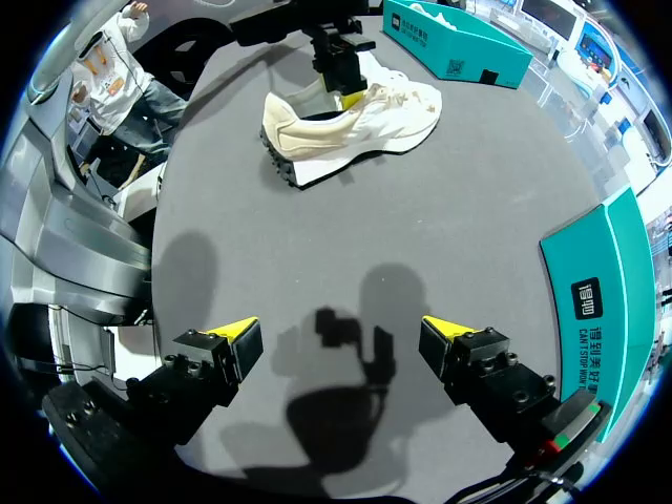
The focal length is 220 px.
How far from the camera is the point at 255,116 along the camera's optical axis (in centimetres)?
35.4

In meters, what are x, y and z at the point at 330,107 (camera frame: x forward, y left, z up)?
(0.265, 0.014, 0.183)

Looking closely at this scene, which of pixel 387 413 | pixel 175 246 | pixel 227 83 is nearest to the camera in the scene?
pixel 387 413

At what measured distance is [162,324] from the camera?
9.52 inches

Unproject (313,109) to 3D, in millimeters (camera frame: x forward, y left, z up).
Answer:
(262, 37, 178)

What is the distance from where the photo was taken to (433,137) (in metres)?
0.311

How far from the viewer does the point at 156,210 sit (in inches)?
12.04

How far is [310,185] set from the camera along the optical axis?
0.294 metres

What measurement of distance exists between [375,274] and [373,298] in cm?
2.8

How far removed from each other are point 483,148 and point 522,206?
118 millimetres

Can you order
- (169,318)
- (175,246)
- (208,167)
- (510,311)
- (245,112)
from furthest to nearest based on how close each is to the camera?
(245,112), (208,167), (175,246), (169,318), (510,311)

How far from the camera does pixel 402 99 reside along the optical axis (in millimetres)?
249

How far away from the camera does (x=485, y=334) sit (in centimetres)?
6.8

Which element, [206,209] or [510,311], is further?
[206,209]

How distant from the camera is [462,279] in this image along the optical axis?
24.1 centimetres

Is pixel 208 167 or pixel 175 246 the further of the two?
pixel 208 167

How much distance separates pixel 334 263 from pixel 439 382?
0.639ft

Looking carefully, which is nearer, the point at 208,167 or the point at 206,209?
the point at 206,209

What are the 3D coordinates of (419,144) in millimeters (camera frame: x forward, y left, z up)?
(307, -122, 151)

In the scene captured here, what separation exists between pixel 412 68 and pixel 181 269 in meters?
0.613

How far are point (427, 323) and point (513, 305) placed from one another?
232mm

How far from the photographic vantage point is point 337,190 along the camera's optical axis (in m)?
0.288

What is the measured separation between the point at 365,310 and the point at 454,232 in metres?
0.148
